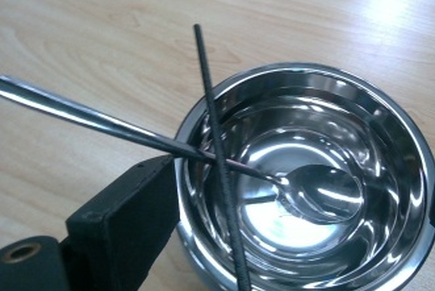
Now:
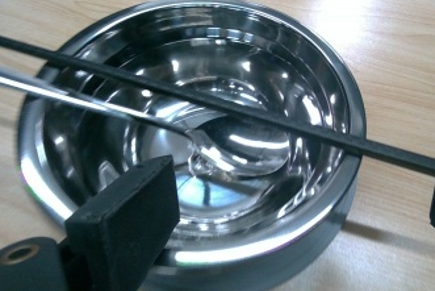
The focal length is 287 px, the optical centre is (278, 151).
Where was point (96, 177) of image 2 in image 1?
[210, 219]
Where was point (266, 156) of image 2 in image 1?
[342, 207]
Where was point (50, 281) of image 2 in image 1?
on the gripper
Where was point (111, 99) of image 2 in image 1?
[218, 148]
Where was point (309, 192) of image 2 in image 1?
[387, 256]
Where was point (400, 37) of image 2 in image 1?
out of view
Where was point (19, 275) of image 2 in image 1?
on the gripper
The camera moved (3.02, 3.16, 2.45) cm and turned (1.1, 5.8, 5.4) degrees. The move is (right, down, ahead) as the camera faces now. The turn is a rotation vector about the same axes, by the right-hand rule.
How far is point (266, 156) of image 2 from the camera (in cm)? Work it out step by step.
In image 1: (342, 207)
Lens distortion: small
Corrected for the turn = (342, 207) rotated by (-1.1, -5.8, -5.4) degrees = (317, 207)
Disparity in x = 317 - 266 = 51 px
Pixels from centre = 317 - 278 = 39 px
Depth = (focal length * move right - pixels from centre * move ahead) / disparity = (287 * 3.02 - 39 * 2.45) / 51 = (866.74 - 95.55) / 51 = 771.19 / 51 = 15.1 cm
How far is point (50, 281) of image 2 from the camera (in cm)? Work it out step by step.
In image 1: it moves with the camera, so can't triangulate
Estimated depth ≈ 4.9 cm
